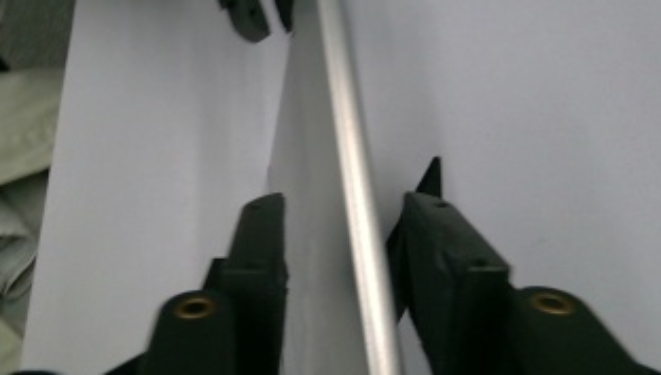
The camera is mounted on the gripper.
- viewer distance to the point at (532,225): 241 mm
- the point at (70,346) depth value: 224 mm
- the point at (70,346) → the point at (198,242) length: 82 mm
- camera depth of the point at (98,56): 291 mm
- the point at (198,242) depth estimate: 242 mm
- lens-to-point at (458,147) distance: 259 mm
- depth to the point at (102,208): 251 mm
